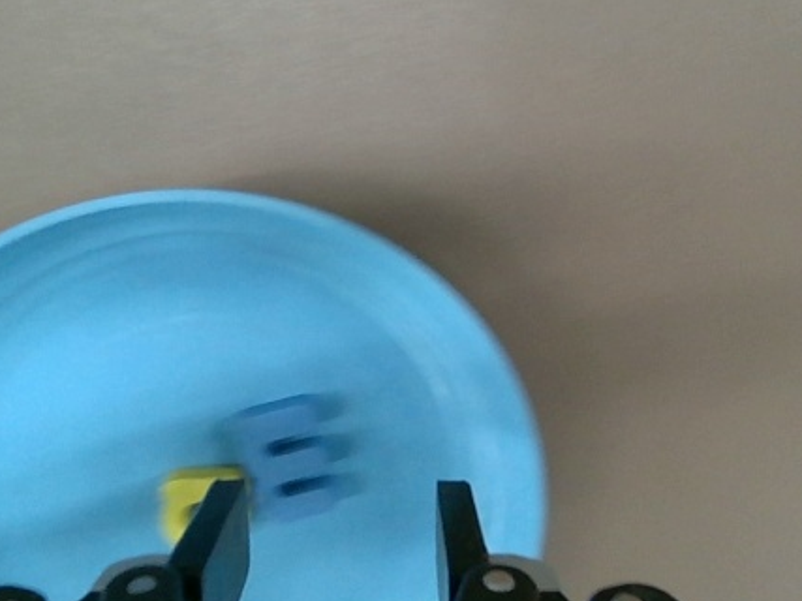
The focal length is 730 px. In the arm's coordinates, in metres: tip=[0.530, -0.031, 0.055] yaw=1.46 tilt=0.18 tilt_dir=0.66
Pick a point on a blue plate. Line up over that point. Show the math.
Blue plate: pixel (6, 352)
Where the gripper would land: (326, 410)
Error right in the image ≈ -0.088 m
Error up in the image ≈ 0.026 m
Image right, in the arm's axes = (cos(yaw), sin(yaw)) = (cos(1.46), sin(1.46)) = (0.111, 0.994)
Image up, in the arm's axes = (-sin(yaw), cos(yaw)) = (-0.994, 0.111)
Move = error right × image right + error up × image up = -0.088 × (0.111, 0.994) + 0.026 × (-0.994, 0.111) = (-0.036, -0.085) m
Target = tip + move = (0.530, -0.031) + (-0.036, -0.085) = (0.494, -0.116) m
Distance to move = √((-0.036)² + (-0.085)²) = 0.092 m
Lined up to begin with (within 0.02 m)? 0.092 ≥ 0.02, so no
